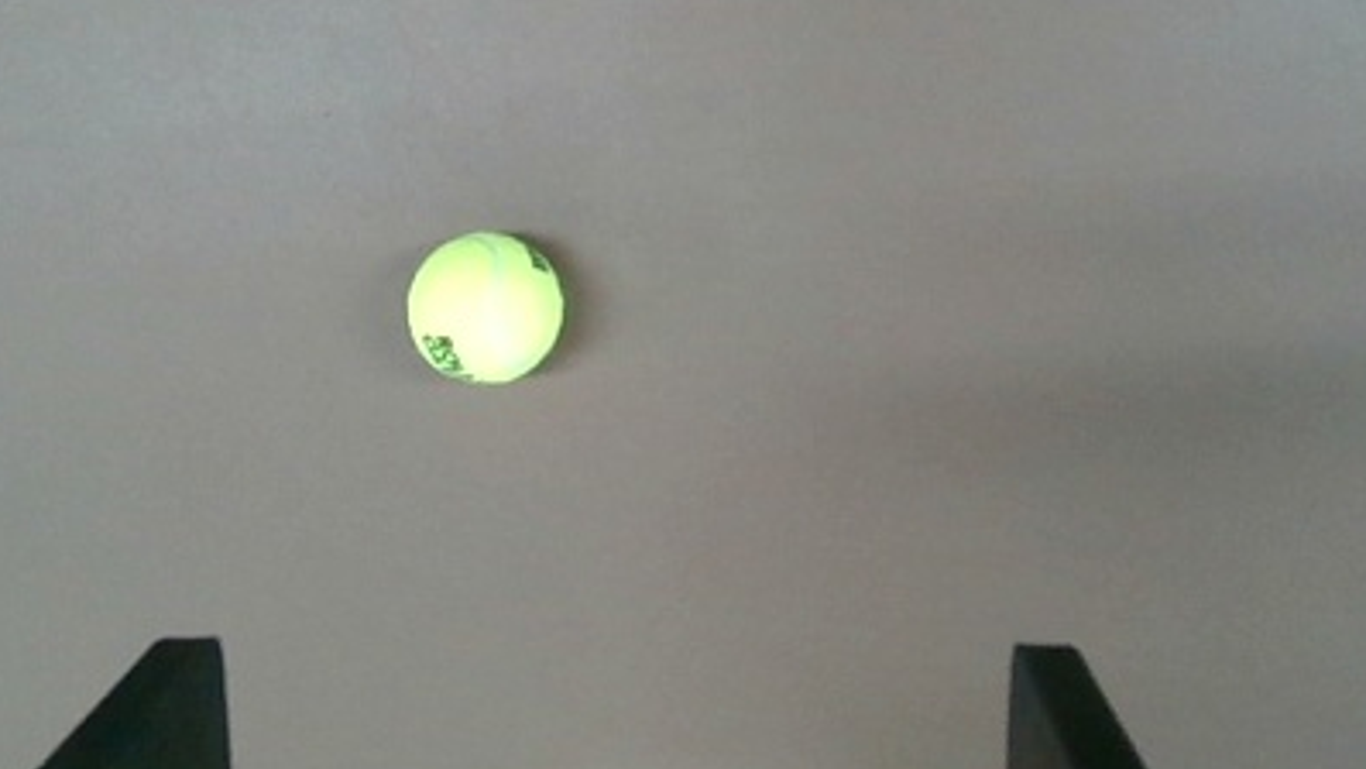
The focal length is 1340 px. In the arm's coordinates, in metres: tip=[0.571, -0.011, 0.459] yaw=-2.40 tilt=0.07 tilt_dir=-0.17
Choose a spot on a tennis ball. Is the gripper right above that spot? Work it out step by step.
Tennis ball: pixel (489, 303)
Spot straight below the gripper: (721, 313)
Error right in the picture ≈ -0.099 m
Error up in the picture ≈ 0.012 m
Picture right, in the arm's axes = (cos(yaw), sin(yaw)) = (cos(-2.40), sin(-2.40)) = (-0.737, -0.675)
Picture up, in the arm's axes = (-sin(yaw), cos(yaw)) = (0.675, -0.737)
Move = error right · picture right + error up · picture up = -0.099 · (-0.737, -0.675) + 0.012 · (0.675, -0.737) = (0.081, 0.058) m
Target = tip + move = (0.571, -0.011) + (0.081, 0.058) = (0.652, 0.047) m
Length of the move = √(0.081² + 0.058²) = 0.100 m
Lined up (within 0.02 m)? 0.100 ≥ 0.02, so no
